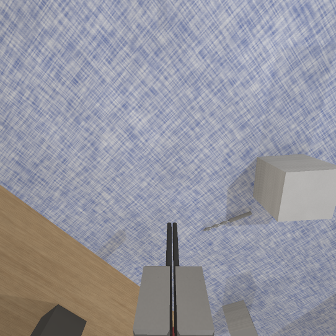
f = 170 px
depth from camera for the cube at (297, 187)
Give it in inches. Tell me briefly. The distance from the camera to the cube at (297, 187) is 5.8 in.
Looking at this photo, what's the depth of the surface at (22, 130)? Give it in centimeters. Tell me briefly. Seen from the camera, the surface at (22, 130) lies at a depth of 18.0 cm.
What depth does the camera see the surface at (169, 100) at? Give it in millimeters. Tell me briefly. The range from the camera to the surface at (169, 100) is 171 mm.
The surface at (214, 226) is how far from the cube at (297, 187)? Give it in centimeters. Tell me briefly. Measured point to point, the cube at (297, 187) and the surface at (214, 226) are 10.4 cm apart.
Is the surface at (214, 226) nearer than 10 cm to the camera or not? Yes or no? no
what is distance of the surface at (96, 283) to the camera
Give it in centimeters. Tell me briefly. The distance from the camera to the surface at (96, 283) is 133.0 cm.
